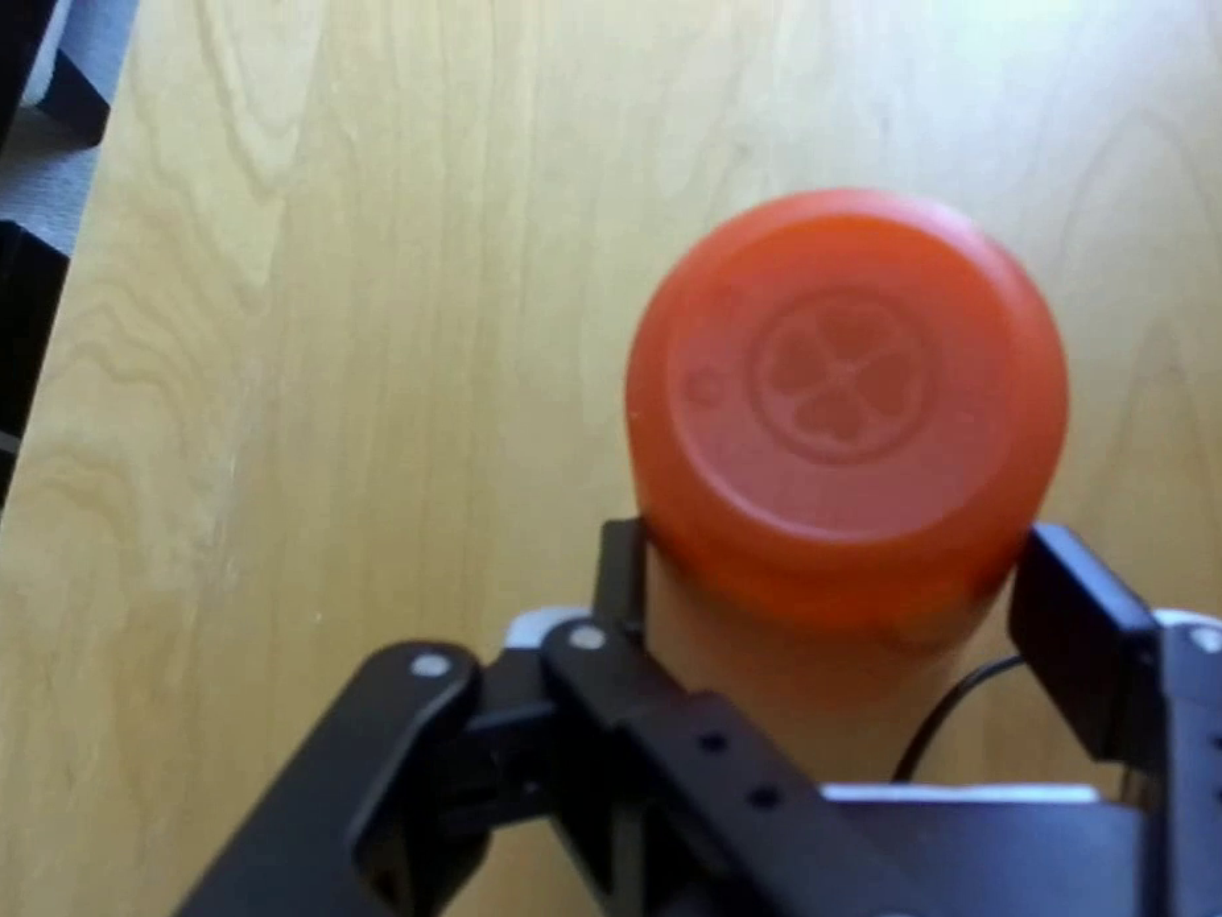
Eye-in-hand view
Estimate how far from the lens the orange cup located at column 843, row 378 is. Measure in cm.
The depth of the orange cup located at column 843, row 378 is 13.9 centimetres.

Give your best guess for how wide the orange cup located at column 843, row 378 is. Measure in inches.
The span of the orange cup located at column 843, row 378 from edge to edge is 2.5 inches.

